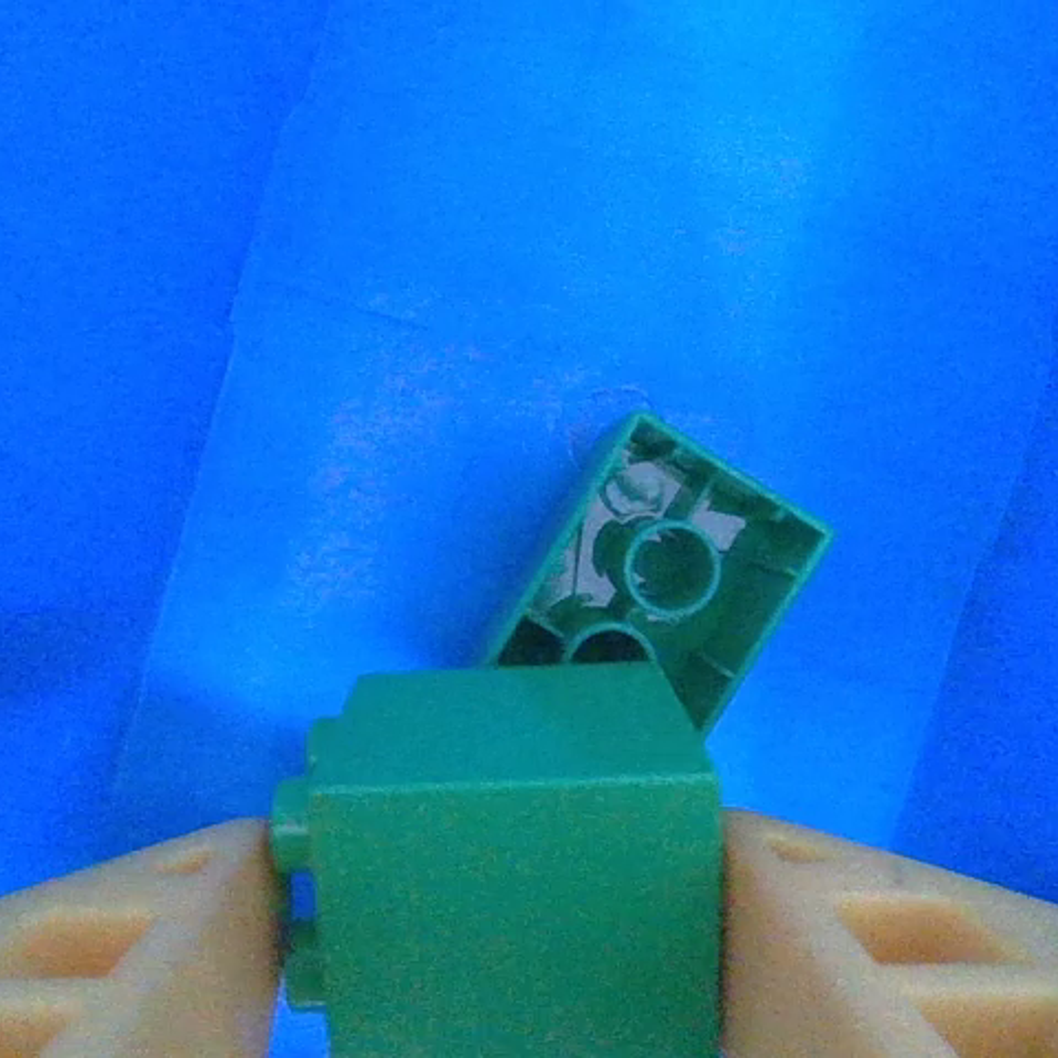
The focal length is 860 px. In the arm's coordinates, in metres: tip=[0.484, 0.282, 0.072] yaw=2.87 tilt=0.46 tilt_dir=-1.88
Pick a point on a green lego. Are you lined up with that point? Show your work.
Green lego: at (514, 882)
Where the gripper would land: (493, 855)
Gap right in the picture ≈ 0.002 m
Gap up in the picture ≈ 0.003 m
Picture right, in the arm's axes = (cos(yaw), sin(yaw)) = (cos(2.87), sin(2.87)) = (-0.963, 0.268)
Picture up, in the arm's axes = (-sin(yaw), cos(yaw)) = (-0.268, -0.963)
Move = gap right × picture right + gap up × picture up = 0.002 × (-0.963, 0.268) + 0.003 × (-0.268, -0.963) = (-0.003, -0.002) m
Goal = tip + move = (0.484, 0.282) + (-0.003, -0.002) = (0.481, 0.280) m
Length of the move = √((-0.003)² + (-0.002)²) = 0.004 m
Lined up (within 0.02 m)? 0.004 < 0.02, so yes
